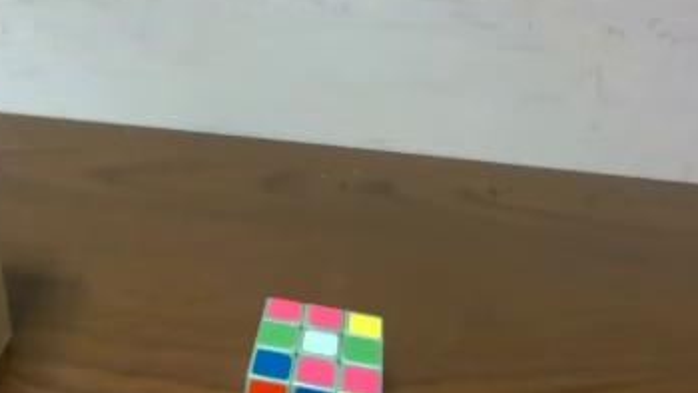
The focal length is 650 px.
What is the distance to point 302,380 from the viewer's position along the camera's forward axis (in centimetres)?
25.8

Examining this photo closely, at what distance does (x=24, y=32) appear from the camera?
0.533m

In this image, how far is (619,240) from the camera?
0.537 meters

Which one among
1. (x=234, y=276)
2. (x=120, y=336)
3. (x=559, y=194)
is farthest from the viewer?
(x=559, y=194)

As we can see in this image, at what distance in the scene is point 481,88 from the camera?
0.602 meters

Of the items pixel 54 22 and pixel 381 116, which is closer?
pixel 54 22

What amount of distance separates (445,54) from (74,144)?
1.083 ft

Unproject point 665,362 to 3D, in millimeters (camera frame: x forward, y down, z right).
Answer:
(405, 99, 184)

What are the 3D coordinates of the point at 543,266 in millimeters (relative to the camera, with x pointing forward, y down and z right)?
(483, 51, 136)

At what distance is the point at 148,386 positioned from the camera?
0.311m

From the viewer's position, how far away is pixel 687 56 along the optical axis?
603mm

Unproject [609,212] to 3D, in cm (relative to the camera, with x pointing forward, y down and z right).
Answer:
(58.0, 1.5, 21.5)

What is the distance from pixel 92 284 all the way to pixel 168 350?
76 mm

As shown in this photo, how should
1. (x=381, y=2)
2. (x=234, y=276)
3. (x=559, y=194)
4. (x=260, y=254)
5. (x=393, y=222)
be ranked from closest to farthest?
(x=234, y=276), (x=260, y=254), (x=393, y=222), (x=381, y=2), (x=559, y=194)

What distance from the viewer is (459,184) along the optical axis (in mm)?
584

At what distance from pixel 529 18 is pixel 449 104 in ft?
0.305

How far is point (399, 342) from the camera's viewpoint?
37.8 cm

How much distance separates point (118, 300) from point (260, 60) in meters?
0.278

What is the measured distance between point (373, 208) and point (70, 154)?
256 millimetres

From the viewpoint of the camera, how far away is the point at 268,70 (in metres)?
0.576

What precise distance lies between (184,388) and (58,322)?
87 millimetres

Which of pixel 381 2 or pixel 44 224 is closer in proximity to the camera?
pixel 44 224
